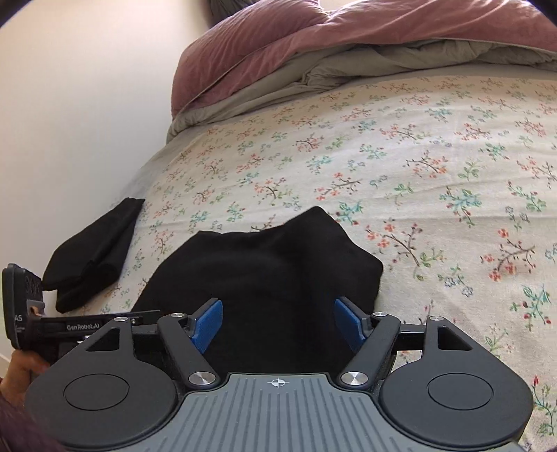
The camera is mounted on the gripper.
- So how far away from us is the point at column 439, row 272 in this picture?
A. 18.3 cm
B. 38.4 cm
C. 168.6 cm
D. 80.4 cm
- A.
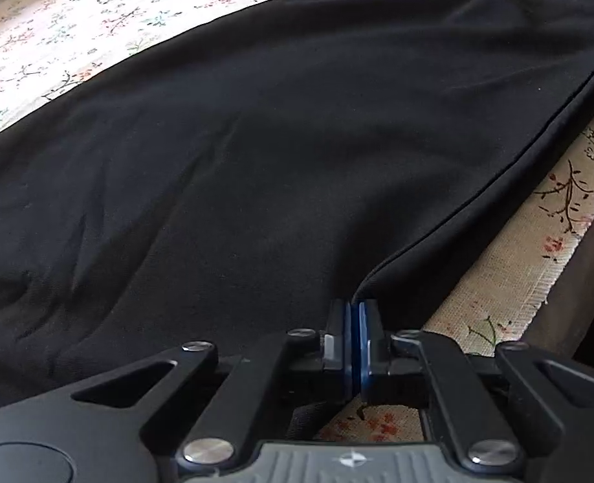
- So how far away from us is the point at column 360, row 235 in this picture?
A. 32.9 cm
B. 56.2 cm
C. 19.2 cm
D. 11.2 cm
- C.
